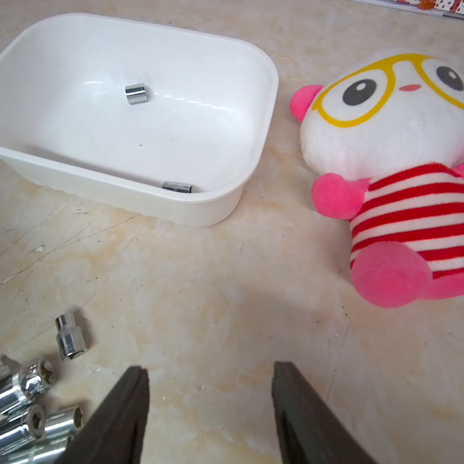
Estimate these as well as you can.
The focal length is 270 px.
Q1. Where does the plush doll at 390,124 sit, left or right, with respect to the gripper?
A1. Right

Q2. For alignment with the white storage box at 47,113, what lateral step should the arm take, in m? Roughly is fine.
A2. 0.17 metres left

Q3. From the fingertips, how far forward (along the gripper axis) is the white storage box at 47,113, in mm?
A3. Approximately 249 millimetres

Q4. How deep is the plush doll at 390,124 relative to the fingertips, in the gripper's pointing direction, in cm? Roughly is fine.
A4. Approximately 13 centimetres

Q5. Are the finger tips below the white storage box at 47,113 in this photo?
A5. Yes

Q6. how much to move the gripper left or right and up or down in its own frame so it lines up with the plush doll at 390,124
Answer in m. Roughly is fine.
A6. 0.12 metres right and 0.07 metres up

